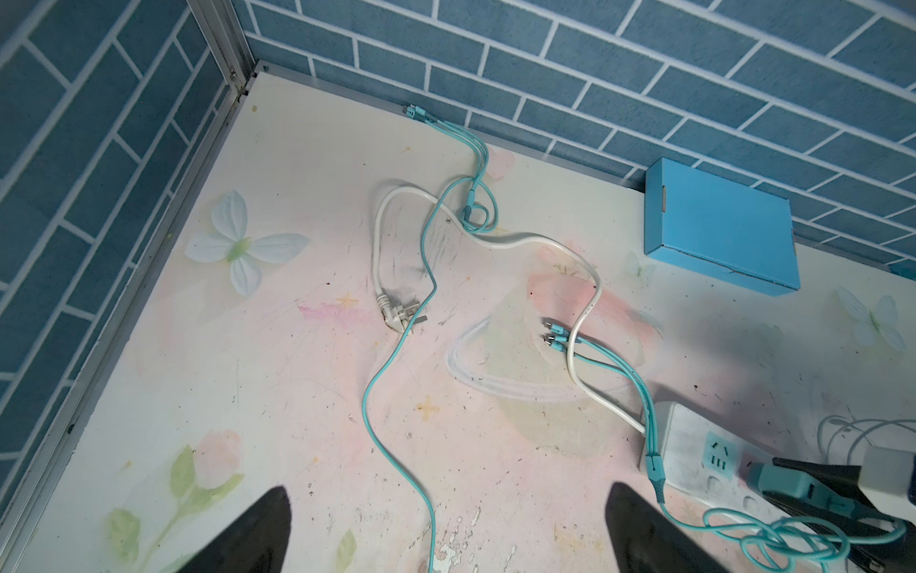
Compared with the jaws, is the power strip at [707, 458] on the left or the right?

The answer is right.

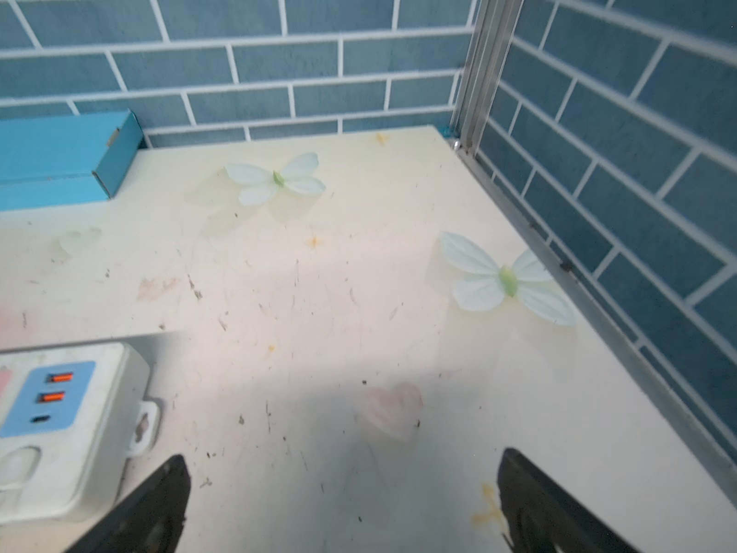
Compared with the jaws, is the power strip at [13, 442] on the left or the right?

The answer is left.

